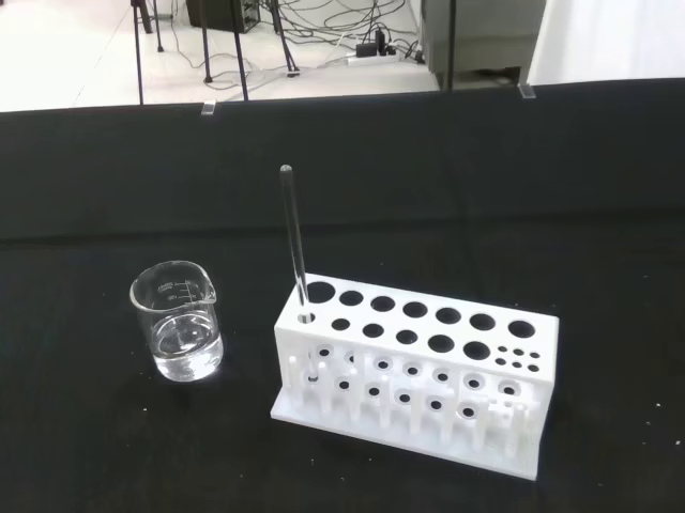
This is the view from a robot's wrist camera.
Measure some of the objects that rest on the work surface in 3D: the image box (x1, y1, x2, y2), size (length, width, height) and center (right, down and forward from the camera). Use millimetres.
1. white test tube rack: [271, 274, 559, 480], [225, 97, 89], [58, 99, 563] mm
2. glass beaker: [130, 261, 224, 382], [68, 67, 98], [-150, 61, 610] mm

